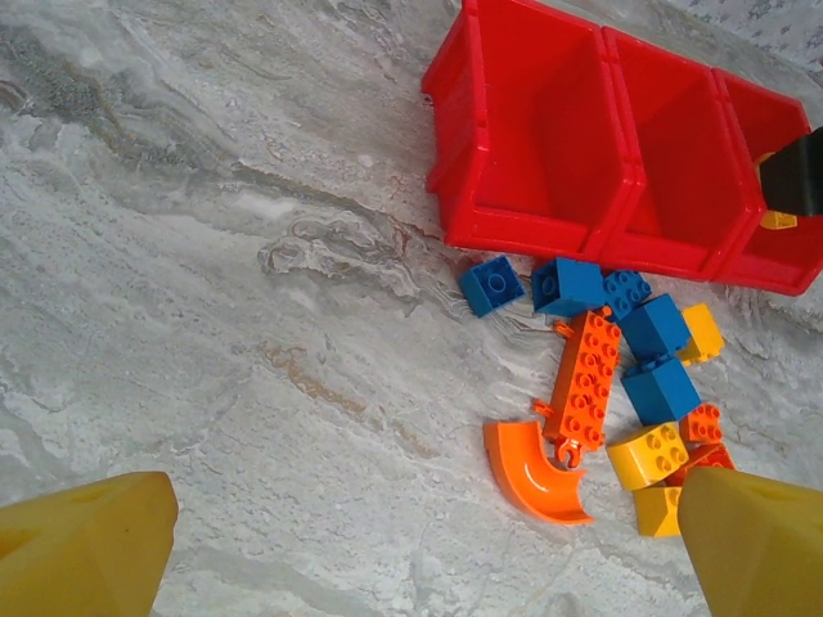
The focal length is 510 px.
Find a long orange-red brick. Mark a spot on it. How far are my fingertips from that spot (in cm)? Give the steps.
Where the fingertips would meet: pixel (424, 499), depth ≈ 9.3 cm
Long orange-red brick: pixel (585, 378), depth ≈ 34.5 cm
Forward = object depth − fingertip depth = 34.5 − 9.3 = 25.2 cm
Right of the fingertips ≈ 11.4 cm
Down from the fingertips ≈ 1.2 cm
Total distance = √(forward² + right² + down²) = √(25.2² + 11.4² + 1.2²) = 27.7 cm
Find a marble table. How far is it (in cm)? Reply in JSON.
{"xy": [194, 257], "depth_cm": 28.9}
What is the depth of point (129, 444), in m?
0.25
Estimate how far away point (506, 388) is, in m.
0.34
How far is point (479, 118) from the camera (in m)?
0.30
